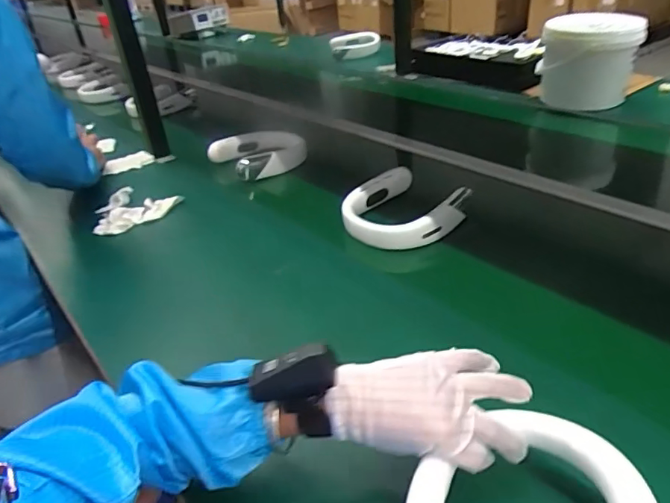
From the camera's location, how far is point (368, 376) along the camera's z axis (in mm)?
425

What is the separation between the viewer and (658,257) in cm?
162.5

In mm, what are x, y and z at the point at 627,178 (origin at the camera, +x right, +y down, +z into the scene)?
(868, -216, 1485)

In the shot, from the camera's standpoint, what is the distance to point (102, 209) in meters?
1.033

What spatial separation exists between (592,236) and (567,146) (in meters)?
0.447

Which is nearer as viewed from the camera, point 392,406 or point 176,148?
point 392,406

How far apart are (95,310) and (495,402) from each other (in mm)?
772

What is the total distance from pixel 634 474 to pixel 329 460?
26.1 centimetres

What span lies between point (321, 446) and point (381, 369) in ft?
0.421

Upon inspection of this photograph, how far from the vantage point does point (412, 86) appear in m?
1.729

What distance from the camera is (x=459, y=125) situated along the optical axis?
1.588 meters

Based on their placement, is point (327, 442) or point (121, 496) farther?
point (327, 442)

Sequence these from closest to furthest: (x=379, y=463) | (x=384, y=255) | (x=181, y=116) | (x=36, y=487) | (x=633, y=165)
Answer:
(x=36, y=487), (x=379, y=463), (x=384, y=255), (x=633, y=165), (x=181, y=116)

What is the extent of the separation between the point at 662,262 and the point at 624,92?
0.622 meters

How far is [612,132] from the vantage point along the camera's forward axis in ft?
4.139

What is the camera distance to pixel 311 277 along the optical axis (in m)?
0.852

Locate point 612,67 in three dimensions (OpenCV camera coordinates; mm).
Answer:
(693, -460, 1249)

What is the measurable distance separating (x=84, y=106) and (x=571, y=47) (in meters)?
1.726

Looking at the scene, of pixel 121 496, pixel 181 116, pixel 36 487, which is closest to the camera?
pixel 36 487

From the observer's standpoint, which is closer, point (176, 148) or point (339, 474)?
point (339, 474)

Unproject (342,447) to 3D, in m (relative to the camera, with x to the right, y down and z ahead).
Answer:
(0.007, 0.194, 0.495)

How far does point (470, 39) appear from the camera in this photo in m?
1.759

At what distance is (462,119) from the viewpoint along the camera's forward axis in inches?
61.29
